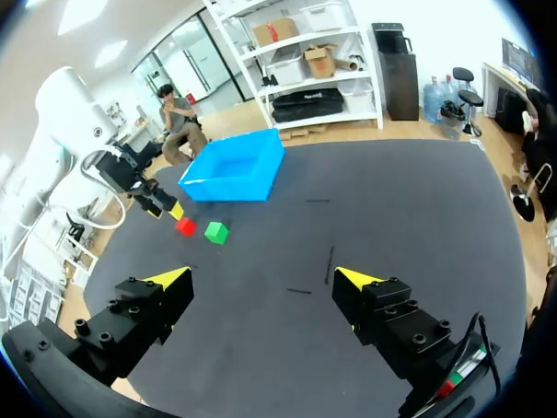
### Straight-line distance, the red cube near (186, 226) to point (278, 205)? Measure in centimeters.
Approximately 20.8 cm.

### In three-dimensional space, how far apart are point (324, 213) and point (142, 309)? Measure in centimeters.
I get 30.0 cm.

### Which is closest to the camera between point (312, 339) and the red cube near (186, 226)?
Should be point (312, 339).

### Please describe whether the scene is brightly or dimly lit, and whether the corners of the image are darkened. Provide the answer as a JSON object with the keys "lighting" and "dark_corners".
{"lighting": "bright", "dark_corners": true}

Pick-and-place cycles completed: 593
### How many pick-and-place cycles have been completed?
A total of 593 pick-and-place cycles have been completed.

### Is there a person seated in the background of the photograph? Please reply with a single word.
Yes

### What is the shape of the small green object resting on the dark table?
The small green object is shaped like a cube.

